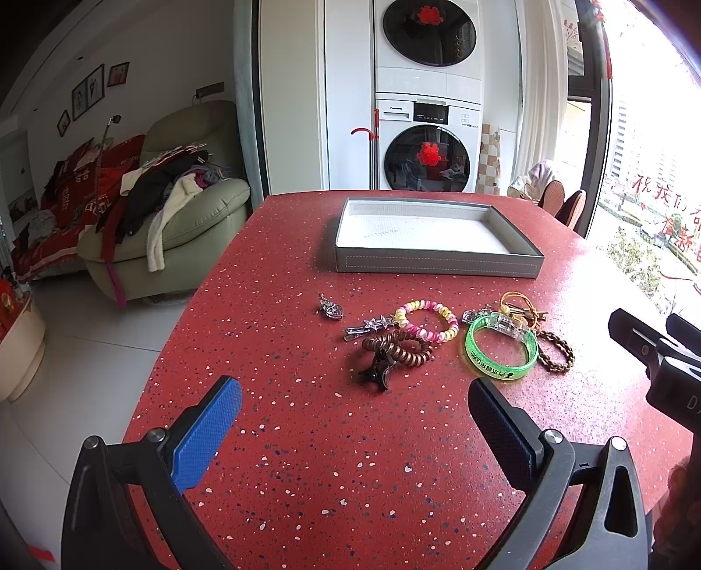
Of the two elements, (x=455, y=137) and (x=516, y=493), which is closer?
(x=516, y=493)

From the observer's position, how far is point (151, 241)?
0.86 metres

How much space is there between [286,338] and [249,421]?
0.303 feet

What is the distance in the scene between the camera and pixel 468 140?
1223 millimetres

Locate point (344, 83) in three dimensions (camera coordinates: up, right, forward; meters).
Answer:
(1.144, -0.047, 1.091)

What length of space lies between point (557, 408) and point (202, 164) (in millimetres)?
1496

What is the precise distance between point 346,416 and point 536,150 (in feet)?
5.13

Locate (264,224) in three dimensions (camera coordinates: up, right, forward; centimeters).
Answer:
(14.8, -17.4, 49.6)

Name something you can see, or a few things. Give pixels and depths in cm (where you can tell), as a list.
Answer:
- grey tray (438, 263): 32.1 cm
- pink-yellow bead bracelet (452, 325)
- green sofa (184, 228): 89.9 cm
- red speckled table (329, 461): 16.0 cm
- star clip (373, 327): 25.1 cm
- silver brooch (330, 307): 27.9 cm

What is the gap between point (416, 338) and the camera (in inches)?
9.07

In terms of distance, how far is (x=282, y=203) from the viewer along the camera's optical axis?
1.938 feet

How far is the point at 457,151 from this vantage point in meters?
1.27

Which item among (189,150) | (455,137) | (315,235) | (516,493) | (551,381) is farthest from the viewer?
(455,137)

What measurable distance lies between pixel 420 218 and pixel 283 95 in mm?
948

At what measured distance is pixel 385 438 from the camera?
0.565 ft

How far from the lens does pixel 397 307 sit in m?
0.29

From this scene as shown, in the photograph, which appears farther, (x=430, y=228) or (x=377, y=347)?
(x=430, y=228)

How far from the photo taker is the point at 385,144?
1273 millimetres
